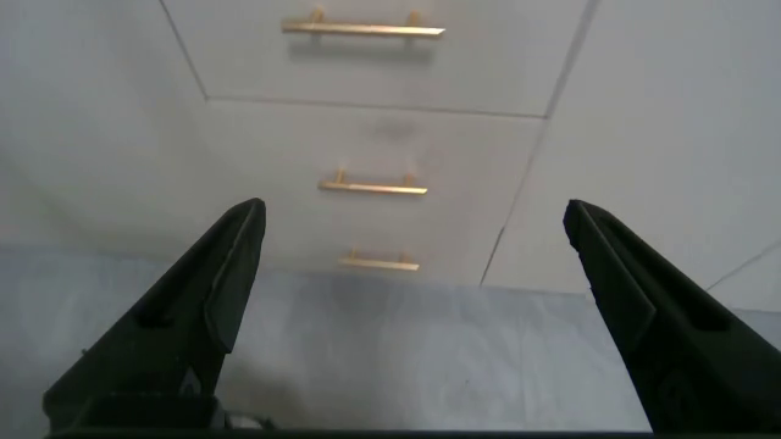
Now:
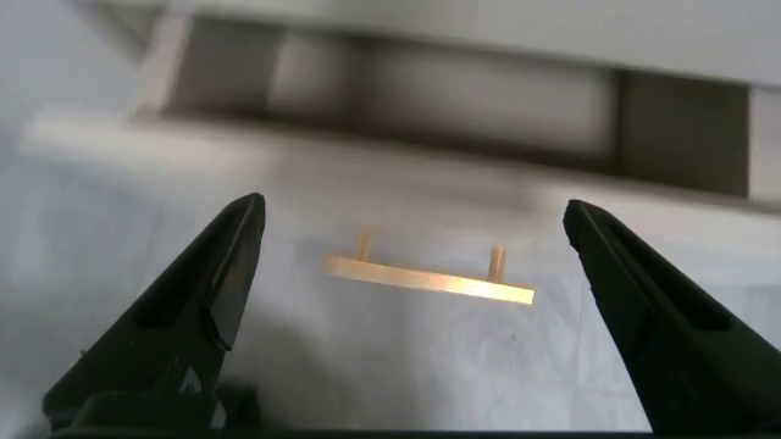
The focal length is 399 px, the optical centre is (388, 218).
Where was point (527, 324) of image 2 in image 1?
[478, 370]
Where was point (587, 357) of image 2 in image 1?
[533, 397]
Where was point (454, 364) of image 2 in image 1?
[418, 405]
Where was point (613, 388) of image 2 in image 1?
[560, 426]
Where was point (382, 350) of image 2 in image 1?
[356, 396]
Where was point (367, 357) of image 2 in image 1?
[343, 404]
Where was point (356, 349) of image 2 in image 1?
[334, 396]
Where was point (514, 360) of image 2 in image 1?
[470, 402]
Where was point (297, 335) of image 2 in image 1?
[282, 387]
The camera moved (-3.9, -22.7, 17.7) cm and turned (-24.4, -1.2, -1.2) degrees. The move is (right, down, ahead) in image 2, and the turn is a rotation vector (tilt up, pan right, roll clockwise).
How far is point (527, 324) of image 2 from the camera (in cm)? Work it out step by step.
In image 1: (478, 370)
Lens distortion: small
With the camera's turn undone = (478, 370) rotated by (24.4, 1.2, 1.2) degrees = (480, 195)
Parallax in y = 195 − 324 = -129 px
Pixels from centre = 195 − 218 = -23 px
Depth = (focal length × move down − pixels from centre × move ahead) / parallax = (399 × (-22.7) − (-23) × 17.7) / (-129) = (-9057.3 − (-407.1)) / (-129) = -8650.2 / (-129) = 67.1 cm
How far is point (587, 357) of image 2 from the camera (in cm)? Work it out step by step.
In image 1: (533, 397)
Lens distortion: small
With the camera's turn undone = (533, 397) rotated by (24.4, 1.2, 1.2) degrees = (527, 220)
Parallax in y = 220 − 357 = -137 px
Pixels from centre = 220 − 218 = 2 px
Depth = (focal length × move down − pixels from centre × move ahead) / parallax = (399 × (-22.7) − 2 × 17.7) / (-137) = (-9057.3 − 35.4) / (-137) = -9092.7 / (-137) = 66.4 cm
